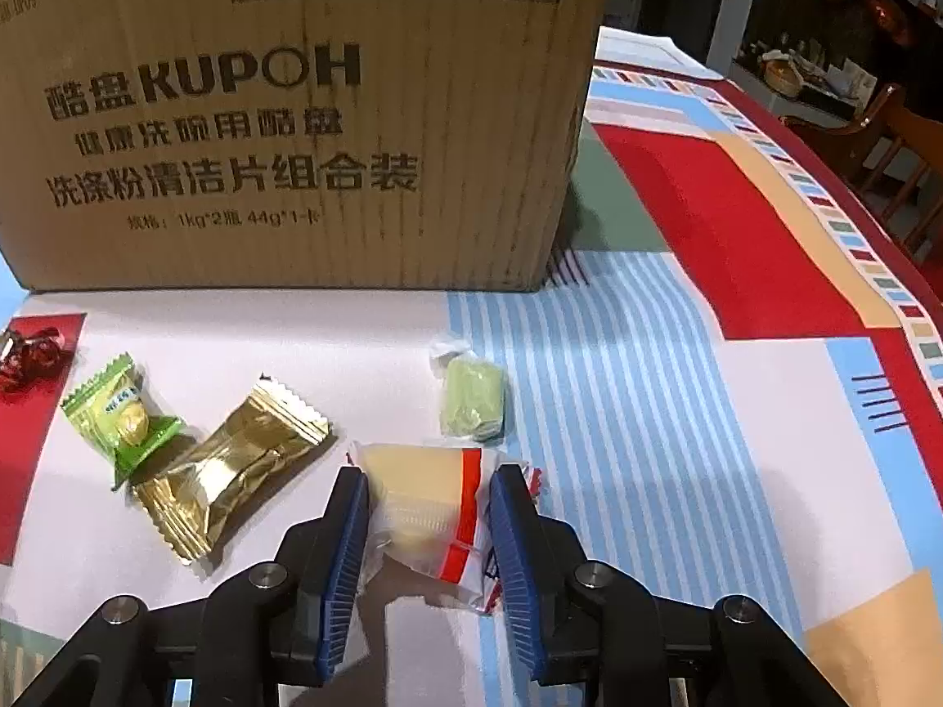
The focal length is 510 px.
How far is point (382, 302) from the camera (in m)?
0.180
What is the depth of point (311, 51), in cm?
11.1
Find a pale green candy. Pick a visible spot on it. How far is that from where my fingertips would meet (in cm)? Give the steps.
Where the fingertips would meet: pixel (433, 483), depth: about 12.9 cm
Pale green candy: pixel (473, 384), depth: about 15.0 cm
Forward = object depth - fingertip depth = 15.0 - 12.9 = 2.1 cm
Right of the fingertips: about 1.2 cm
Down from the fingertips: about -2.5 cm
Distance = sqrt(forward^2 + right^2 + down^2) = sqrt(2.1^2 + 1.2^2 + (-2.5)^2) = 3.5 cm
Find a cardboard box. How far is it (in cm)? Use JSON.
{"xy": [300, 63], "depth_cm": 11.3}
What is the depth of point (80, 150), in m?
0.127
